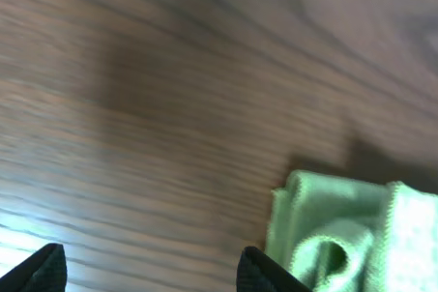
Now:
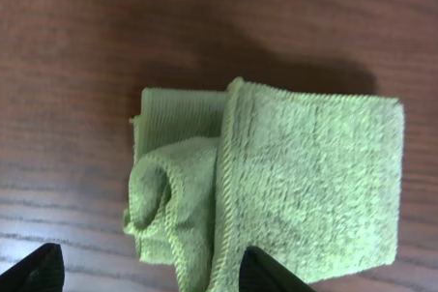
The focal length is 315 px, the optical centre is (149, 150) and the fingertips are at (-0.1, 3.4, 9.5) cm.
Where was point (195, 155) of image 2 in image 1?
[361, 236]
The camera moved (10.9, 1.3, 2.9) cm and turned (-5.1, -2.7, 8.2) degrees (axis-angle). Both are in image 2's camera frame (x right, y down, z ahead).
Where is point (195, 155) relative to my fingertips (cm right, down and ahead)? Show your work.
In image 1: (361, 236)
Lens distortion: small
With the camera's turn undone = (361, 236) rotated by (5.1, 2.7, -8.2) degrees = (388, 177)
Shift in x = 388 − 195 = 193 px
Pixels from centre = 388 − 149 = 239 px
Depth = (focal length × move right − pixels from centre × move ahead) / shift = (315 × 10.9 − 239 × 2.9) / 193 = (3433.5 − 693.1) / 193 = 2740.4 / 193 = 14.2 cm
Right of the camera = (x − centre x) × depth / focal length = (195 − 149) × 14.2 / 315 = 2.1 cm
Down from the camera = (y − centre y) × depth / focal length = (155 − 150) × 14.2 / 315 = 0.2 cm
From the fingertips = (right, down, depth) − fingertips = (2.1, 0.2, 14.2) − (-0.1, 3.4, 9.5) = (2.2, -3.2, 4.7) cm
If I closed now, would that point be between the fingertips? no
